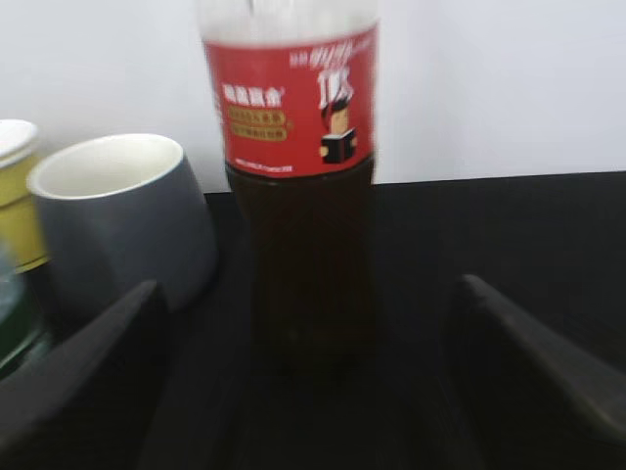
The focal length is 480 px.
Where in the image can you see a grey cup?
(122, 220)

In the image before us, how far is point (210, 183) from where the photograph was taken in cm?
45.4

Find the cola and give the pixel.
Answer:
(298, 195)
